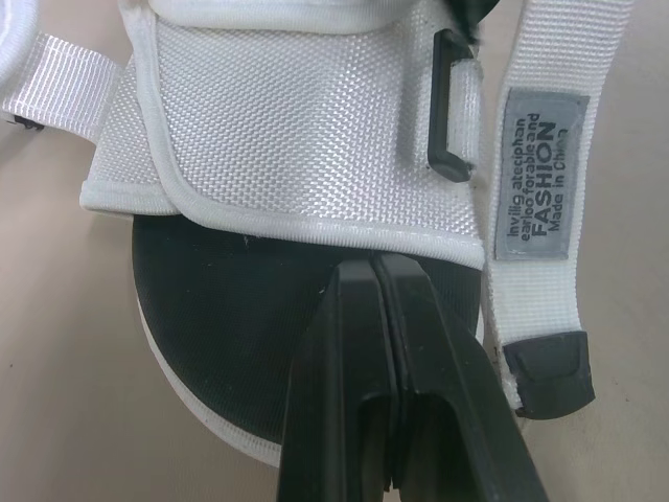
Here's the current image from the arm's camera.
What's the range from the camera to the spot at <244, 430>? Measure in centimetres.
Around 8.8 cm.

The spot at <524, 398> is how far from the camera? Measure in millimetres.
Around 97 mm.

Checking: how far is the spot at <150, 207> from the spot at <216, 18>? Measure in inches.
Around 2.1 in.

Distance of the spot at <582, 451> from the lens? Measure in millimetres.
Around 100 mm.

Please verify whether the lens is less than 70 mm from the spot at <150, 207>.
No.

